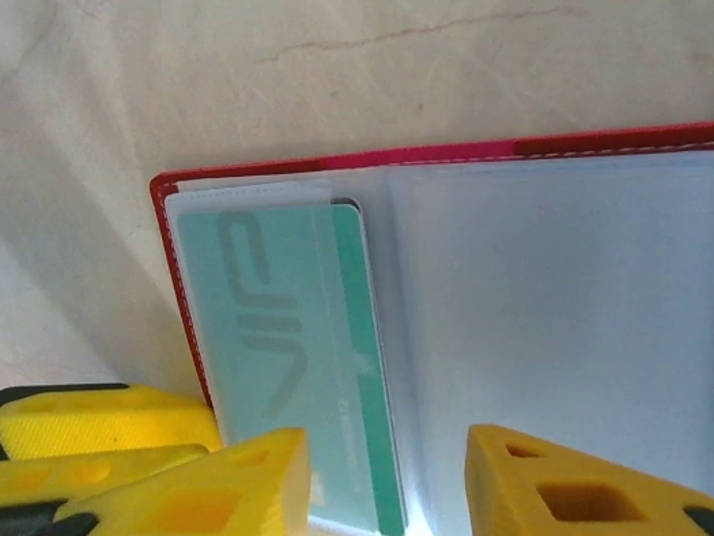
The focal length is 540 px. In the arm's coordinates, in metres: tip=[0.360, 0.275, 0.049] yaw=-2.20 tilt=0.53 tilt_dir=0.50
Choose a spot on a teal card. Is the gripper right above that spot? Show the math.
Teal card: pixel (276, 276)
Spot straight below the gripper: (441, 392)
Error right in the image ≈ -0.040 m
Error up in the image ≈ 0.021 m
Image right, in the arm's axes = (cos(yaw), sin(yaw)) = (cos(-2.20), sin(-2.20)) = (-0.589, -0.808)
Image up, in the arm's axes = (-sin(yaw), cos(yaw)) = (0.808, -0.589)
Move = error right × image right + error up × image up = -0.040 × (-0.589, -0.808) + 0.021 × (0.808, -0.589) = (0.041, 0.020) m
Goal = tip + move = (0.360, 0.275) + (0.041, 0.020) = (0.401, 0.295) m
Distance to move = √(0.041² + 0.020²) = 0.046 m
Lined up (within 0.02 m)? 0.046 ≥ 0.02, so no
